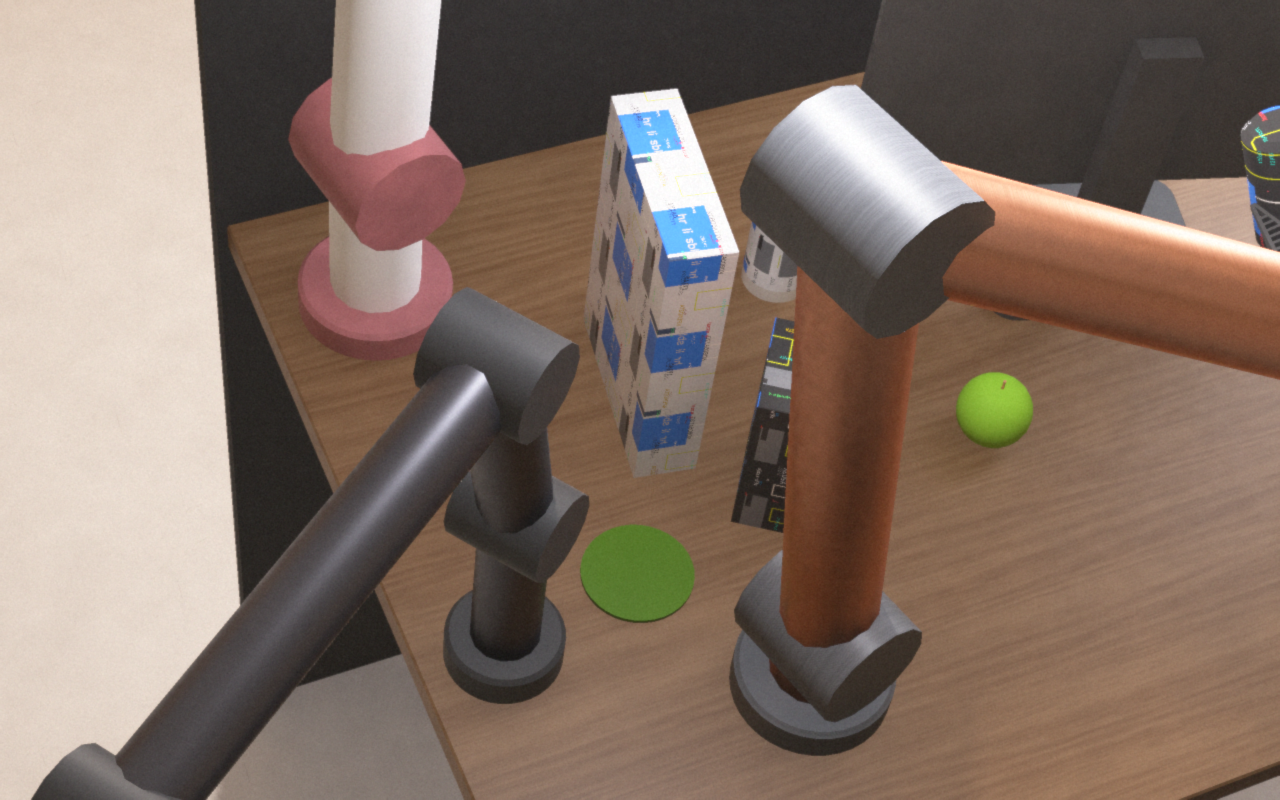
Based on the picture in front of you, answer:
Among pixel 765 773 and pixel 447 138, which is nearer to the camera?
pixel 765 773

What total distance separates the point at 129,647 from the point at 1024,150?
133.1cm

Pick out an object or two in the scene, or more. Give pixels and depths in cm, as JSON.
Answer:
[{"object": "coaster", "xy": [637, 573], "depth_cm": 184.7}]

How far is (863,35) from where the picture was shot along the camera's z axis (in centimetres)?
221.1

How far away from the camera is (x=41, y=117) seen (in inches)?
128.76

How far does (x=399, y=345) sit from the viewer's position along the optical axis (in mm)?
1949

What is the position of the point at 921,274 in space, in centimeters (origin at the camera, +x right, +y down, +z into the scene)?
(15.9, -7.1, 125.1)

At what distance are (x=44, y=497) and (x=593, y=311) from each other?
116.6 cm

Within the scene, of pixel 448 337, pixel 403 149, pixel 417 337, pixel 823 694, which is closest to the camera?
pixel 448 337

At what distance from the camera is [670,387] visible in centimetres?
182.1

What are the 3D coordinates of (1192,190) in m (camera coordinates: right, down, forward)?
(0.547, -0.207, 2.198)

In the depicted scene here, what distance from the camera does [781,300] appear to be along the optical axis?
2.05 m

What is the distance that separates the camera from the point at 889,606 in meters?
1.70

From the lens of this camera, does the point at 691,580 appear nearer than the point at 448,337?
No

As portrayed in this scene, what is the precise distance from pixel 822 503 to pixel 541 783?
1.239ft

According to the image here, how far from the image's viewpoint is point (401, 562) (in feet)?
6.02

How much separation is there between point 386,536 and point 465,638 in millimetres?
418

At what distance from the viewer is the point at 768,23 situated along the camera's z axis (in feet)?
7.01
